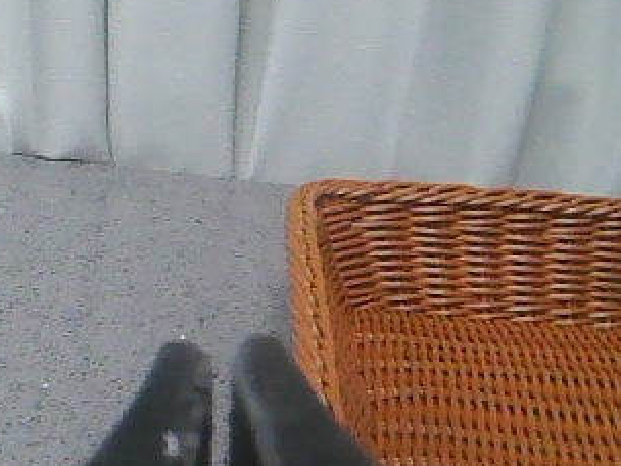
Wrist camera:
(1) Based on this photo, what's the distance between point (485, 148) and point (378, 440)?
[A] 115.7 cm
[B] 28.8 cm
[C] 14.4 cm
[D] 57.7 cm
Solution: B
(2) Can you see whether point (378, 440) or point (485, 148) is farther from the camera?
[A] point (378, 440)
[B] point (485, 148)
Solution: B
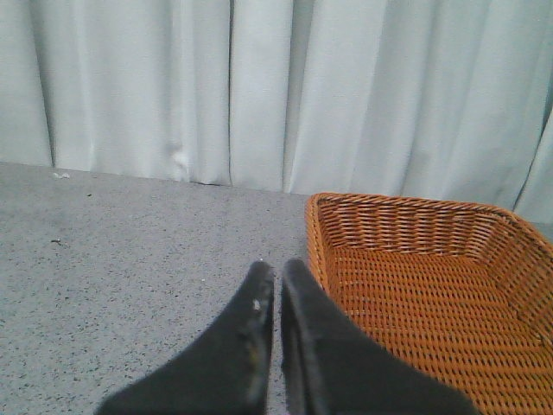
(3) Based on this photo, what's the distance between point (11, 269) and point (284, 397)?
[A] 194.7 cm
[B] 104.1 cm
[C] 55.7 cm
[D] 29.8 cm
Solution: D
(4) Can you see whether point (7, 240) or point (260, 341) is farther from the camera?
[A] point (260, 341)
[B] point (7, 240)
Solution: B
